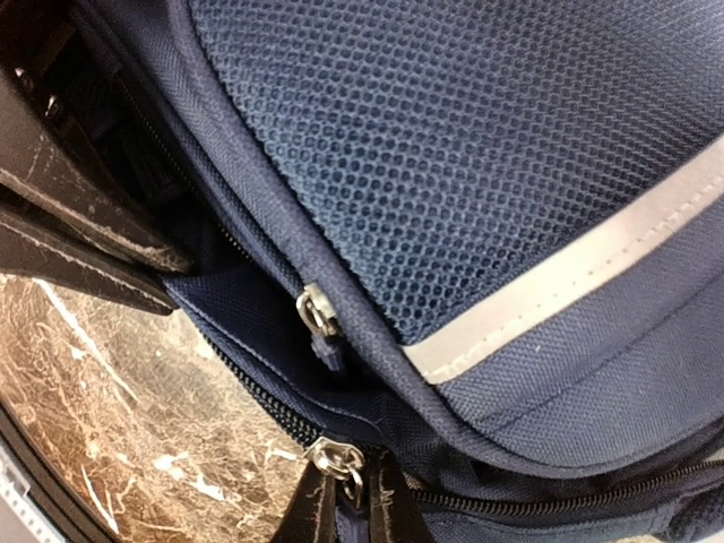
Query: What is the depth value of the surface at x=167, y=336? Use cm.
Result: 16.5 cm
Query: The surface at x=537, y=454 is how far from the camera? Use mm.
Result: 68 mm
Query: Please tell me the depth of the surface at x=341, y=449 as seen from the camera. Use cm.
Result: 7.9 cm
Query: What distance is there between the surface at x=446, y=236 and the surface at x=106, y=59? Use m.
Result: 0.099 m
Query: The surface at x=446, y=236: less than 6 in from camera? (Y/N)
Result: Y
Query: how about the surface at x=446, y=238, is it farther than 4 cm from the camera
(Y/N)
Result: Y
